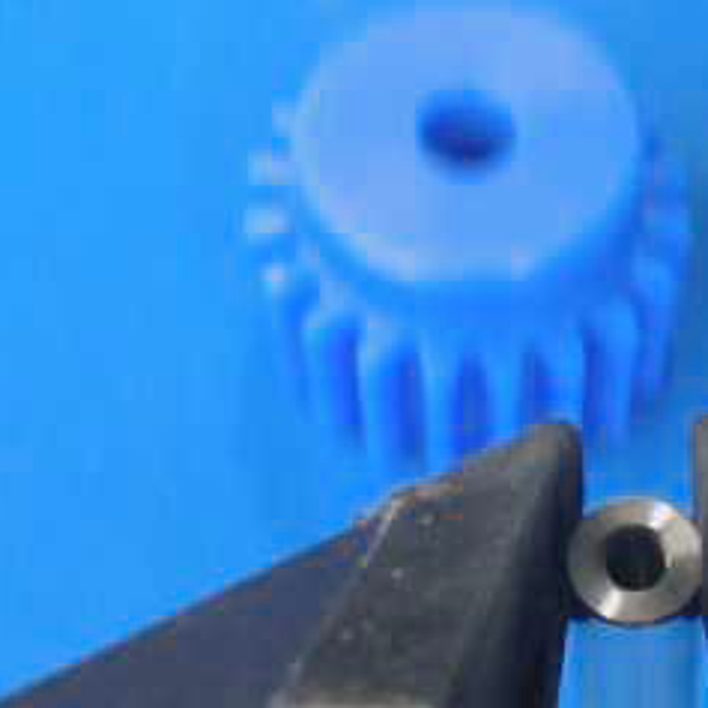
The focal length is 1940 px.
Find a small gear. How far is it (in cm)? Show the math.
Pixel: (464, 228)
Edge pixels: (260, 265), (682, 195)
Span in the image = sqrt((682 - 260)**2 + (265 - 195)**2) = 428 px
Real span ~ 6.1 cm
Distance = focal length * real span / span in the image = 1940 * 6.1 / 428 = 27.6 cm
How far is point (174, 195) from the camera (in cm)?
31.2
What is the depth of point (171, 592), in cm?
27.4
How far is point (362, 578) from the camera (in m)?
0.11
